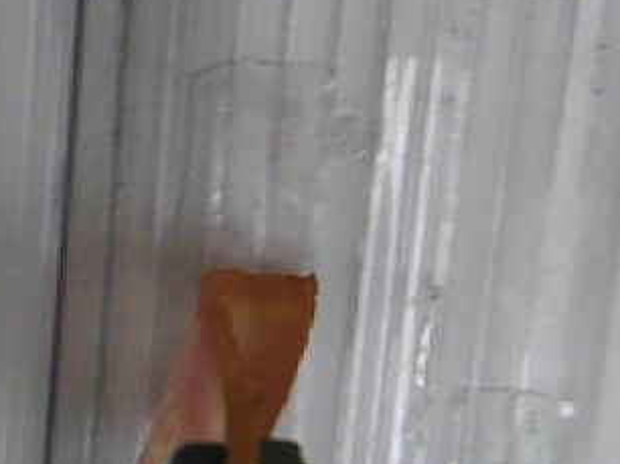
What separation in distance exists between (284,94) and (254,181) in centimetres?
1.9

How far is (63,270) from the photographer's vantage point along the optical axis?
0.197 m

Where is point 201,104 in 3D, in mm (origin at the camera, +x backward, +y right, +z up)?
(-203, -22, 26)

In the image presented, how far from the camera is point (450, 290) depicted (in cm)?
23.0

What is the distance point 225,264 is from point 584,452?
104mm

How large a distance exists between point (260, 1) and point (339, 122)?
0.030m

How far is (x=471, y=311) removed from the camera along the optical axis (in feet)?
0.762

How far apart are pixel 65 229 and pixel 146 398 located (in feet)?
0.129

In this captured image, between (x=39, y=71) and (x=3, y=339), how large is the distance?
53 mm

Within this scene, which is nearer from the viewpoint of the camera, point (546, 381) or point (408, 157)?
point (408, 157)

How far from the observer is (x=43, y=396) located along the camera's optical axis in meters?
0.199

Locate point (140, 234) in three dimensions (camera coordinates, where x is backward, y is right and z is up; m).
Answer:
(-0.202, -0.035, 0.000)

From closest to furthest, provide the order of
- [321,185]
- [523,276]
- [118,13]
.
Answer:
[118,13]
[321,185]
[523,276]

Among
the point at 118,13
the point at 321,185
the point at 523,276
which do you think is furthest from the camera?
the point at 523,276

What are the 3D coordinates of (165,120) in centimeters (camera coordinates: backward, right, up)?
(-20.1, -2.9, 2.3)

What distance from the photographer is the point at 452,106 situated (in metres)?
0.224

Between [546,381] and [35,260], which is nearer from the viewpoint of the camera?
[35,260]

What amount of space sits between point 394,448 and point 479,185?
6.3 centimetres

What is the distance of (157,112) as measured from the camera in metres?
0.200

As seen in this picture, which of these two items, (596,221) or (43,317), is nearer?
(43,317)

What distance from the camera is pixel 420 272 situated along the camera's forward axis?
22.6cm

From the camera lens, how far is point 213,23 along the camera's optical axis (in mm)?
202

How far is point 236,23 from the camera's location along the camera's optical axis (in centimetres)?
20.3
